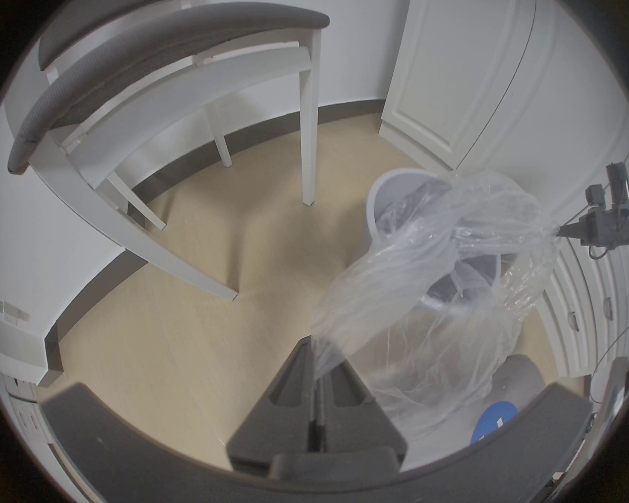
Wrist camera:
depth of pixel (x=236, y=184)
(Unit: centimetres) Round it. It's about 54 centimetres away.
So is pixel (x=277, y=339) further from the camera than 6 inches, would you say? yep
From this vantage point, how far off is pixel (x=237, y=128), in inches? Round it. Close to 21 inches.
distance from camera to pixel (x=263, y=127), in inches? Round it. 23 inches or so.
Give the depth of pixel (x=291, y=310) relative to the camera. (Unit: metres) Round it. Somewhere near 0.38 metres.
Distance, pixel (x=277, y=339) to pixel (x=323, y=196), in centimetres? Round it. 41 centimetres or so.
